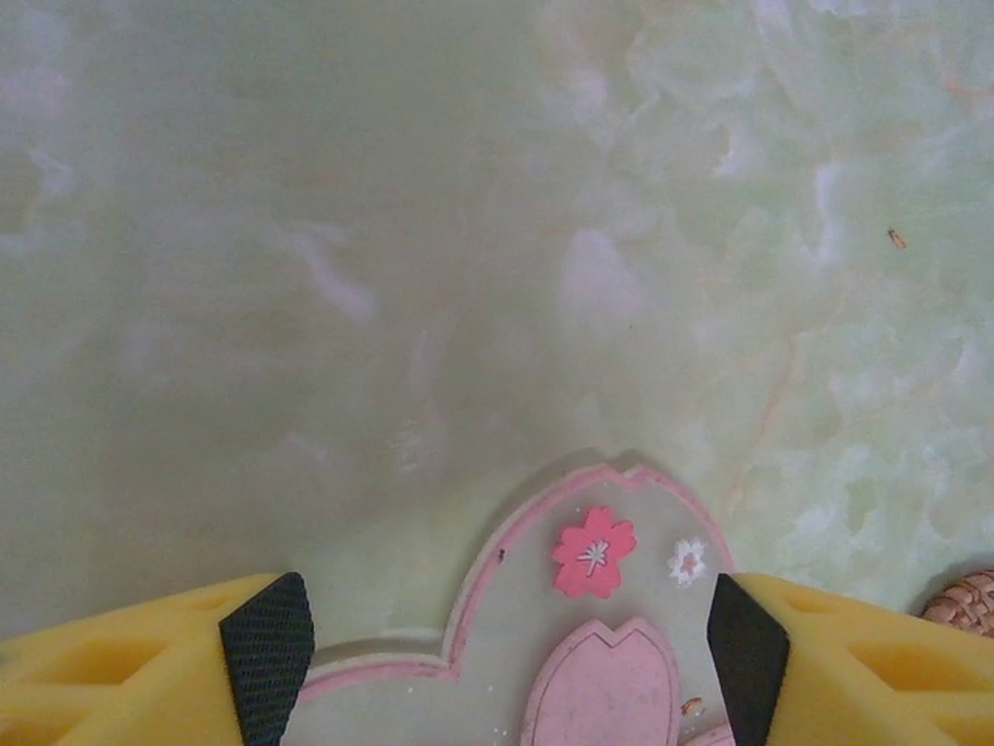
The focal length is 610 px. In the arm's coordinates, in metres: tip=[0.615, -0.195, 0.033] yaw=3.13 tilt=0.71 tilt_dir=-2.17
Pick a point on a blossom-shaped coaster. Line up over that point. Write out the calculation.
Blossom-shaped coaster: pixel (587, 550)
Spot straight below the gripper: (472, 546)
Error right in the picture ≈ 0.024 m
Error up in the picture ≈ -0.003 m
Picture right, in the arm's axes = (cos(yaw), sin(yaw)) = (cos(3.13), sin(3.13)) = (-1.000, 0.012)
Picture up, in the arm's axes = (-sin(yaw), cos(yaw)) = (-0.012, -1.000)
Move = error right * picture right + error up * picture up = 0.024 * (-1.000, 0.012) + (-0.003) * (-0.012, -1.000) = (-0.024, 0.003) m
Target = tip + move = (0.615, -0.195) + (-0.024, 0.003) = (0.591, -0.192) m
Length of the move = sqrt((-0.024)^2 + 0.003^2) = 0.024 m
Already lined up (within 0.02 m)? 0.024 >= 0.02, so no
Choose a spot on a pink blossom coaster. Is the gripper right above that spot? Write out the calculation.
Pink blossom coaster: pixel (578, 617)
Spot straight below the gripper: (472, 546)
Error right in the picture ≈ 0.022 m
Error up in the picture ≈ -0.016 m
Picture right, in the arm's axes = (cos(yaw), sin(yaw)) = (cos(3.13), sin(3.13)) = (-1.000, 0.012)
Picture up, in the arm's axes = (-sin(yaw), cos(yaw)) = (-0.012, -1.000)
Move = error right * picture right + error up * picture up = 0.022 * (-1.000, 0.012) + (-0.016) * (-0.012, -1.000) = (-0.022, 0.016) m
Target = tip + move = (0.615, -0.195) + (-0.022, 0.016) = (0.593, -0.179) m
Length of the move = sqrt((-0.022)^2 + 0.016^2) = 0.027 m
Lined up (within 0.02 m)? 0.027 >= 0.02, so no
